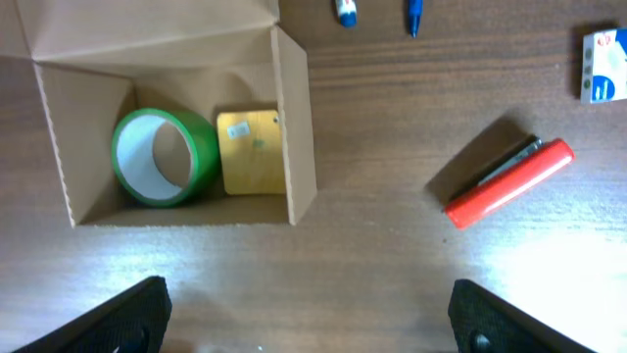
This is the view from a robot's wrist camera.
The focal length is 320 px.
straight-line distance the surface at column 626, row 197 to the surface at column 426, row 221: 166 millimetres
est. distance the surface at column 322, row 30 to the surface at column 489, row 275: 282 millimetres
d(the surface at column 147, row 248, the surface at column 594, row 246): 459 millimetres
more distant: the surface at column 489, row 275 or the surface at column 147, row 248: The surface at column 147, row 248
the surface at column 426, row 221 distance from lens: 308 millimetres
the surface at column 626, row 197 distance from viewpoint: 273 millimetres
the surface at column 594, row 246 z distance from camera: 285 millimetres
